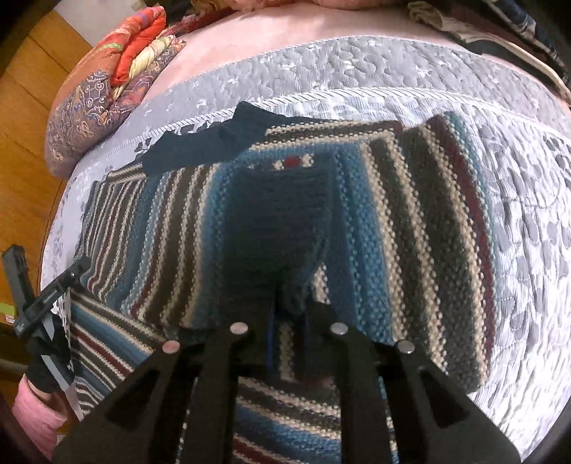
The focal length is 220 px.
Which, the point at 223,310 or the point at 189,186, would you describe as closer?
the point at 223,310

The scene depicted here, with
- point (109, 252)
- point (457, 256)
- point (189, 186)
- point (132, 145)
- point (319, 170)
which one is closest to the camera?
point (457, 256)

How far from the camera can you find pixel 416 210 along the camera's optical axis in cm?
10.6

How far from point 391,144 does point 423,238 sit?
0.213 ft

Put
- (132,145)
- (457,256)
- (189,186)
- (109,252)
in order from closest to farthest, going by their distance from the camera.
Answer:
(457,256)
(189,186)
(109,252)
(132,145)

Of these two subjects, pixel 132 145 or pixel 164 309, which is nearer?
pixel 164 309

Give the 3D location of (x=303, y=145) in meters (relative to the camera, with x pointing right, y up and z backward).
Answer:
(0.013, 0.070, -0.162)

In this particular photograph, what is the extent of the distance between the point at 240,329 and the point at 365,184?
10.6cm

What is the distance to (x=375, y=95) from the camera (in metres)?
0.173

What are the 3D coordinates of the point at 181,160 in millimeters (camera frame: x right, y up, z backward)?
(-117, 82, -213)

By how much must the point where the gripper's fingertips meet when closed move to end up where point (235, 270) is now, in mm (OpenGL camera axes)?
(-35, 14, -8)

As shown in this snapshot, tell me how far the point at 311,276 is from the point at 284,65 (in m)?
0.280

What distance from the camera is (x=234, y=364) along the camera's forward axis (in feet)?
0.212

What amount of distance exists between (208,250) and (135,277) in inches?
3.56

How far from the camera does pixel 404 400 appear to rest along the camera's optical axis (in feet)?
0.153

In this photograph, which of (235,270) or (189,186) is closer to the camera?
(235,270)

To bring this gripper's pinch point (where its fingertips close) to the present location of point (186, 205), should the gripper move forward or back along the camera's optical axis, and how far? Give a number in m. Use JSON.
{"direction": "forward", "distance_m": 0.036}

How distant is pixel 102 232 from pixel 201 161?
0.175 metres

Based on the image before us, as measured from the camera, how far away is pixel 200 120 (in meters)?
0.249

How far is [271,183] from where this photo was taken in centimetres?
14.5

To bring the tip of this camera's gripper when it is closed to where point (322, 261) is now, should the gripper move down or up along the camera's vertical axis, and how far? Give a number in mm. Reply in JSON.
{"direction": "up", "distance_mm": 21}

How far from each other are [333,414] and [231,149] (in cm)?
22.3

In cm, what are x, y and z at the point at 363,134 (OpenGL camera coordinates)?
(5.8, 7.6, -14.7)

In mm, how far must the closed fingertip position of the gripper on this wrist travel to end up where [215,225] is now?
71

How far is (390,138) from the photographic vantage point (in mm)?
124

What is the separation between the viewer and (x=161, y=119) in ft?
0.962

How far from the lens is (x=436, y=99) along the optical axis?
14.9cm
